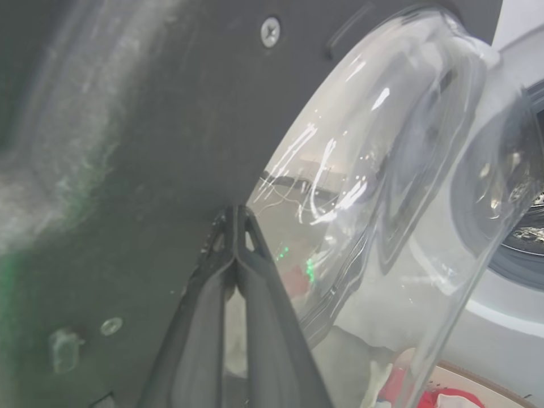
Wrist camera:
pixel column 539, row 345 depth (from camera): 476 millimeters
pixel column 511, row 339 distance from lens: 493 millimeters
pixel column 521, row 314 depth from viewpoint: 480 millimeters
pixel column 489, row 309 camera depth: 498 millimeters
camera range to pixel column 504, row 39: 327 millimeters
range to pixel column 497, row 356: 519 millimeters
